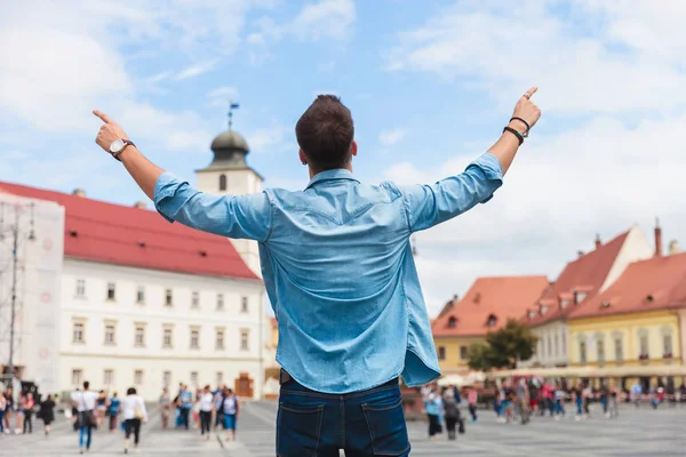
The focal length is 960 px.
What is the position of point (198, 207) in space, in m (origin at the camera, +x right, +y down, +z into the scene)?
(-0.45, -0.07, 2.99)

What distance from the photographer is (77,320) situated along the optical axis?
69250 mm

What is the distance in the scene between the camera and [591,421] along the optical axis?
40.5 meters

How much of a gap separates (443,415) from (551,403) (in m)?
19.3

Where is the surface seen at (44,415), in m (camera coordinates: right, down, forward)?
(-9.72, 6.08, 31.30)

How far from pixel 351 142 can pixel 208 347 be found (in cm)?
7604

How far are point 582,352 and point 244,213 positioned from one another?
77.0 metres

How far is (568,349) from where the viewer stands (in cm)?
7919

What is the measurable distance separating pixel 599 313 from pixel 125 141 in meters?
75.1

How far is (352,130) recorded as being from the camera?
3.13m

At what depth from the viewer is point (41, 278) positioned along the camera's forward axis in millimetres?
58562

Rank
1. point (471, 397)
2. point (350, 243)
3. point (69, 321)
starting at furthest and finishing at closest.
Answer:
point (69, 321) > point (471, 397) > point (350, 243)

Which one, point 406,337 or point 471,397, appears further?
point 471,397

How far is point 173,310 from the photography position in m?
75.6

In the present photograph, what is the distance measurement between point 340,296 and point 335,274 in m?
0.07

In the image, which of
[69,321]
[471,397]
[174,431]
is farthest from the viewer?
[69,321]

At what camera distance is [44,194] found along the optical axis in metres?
75.1

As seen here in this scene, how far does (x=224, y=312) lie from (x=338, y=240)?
7756cm

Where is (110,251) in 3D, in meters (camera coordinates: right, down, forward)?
(-17.71, 1.78, 73.25)

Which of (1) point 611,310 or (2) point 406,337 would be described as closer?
(2) point 406,337

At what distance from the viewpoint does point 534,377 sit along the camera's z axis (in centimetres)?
6303

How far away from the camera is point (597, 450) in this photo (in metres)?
21.0
